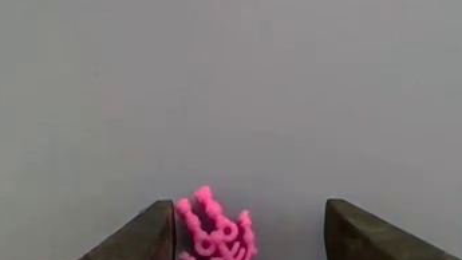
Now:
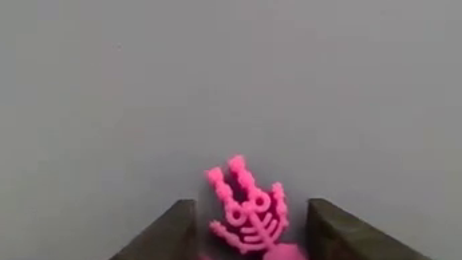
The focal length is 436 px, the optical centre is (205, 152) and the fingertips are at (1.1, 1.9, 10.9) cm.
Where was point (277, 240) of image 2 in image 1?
out of view
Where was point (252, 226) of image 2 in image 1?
[221, 255]
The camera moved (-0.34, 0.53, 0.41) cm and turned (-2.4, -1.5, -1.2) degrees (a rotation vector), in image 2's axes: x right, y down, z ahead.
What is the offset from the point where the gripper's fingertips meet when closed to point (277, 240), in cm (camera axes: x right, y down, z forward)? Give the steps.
Match in image 1: out of view, so can't triangulate
Depth by eye ~ 10.0 cm
Right of the camera = (x - centre x) * depth / focal length = (277 - 205) * 10.0 / 436 = 1.7 cm
Down from the camera = (y - centre y) * depth / focal length = (240 - 152) * 10.0 / 436 = 2.0 cm
Offset = (right, down, depth) - fingertips = (1.7, 2.0, 10.0) - (1.1, 1.9, 10.9) = (0.6, 0.1, -0.9) cm
Would the fingertips close on that exact spot? yes
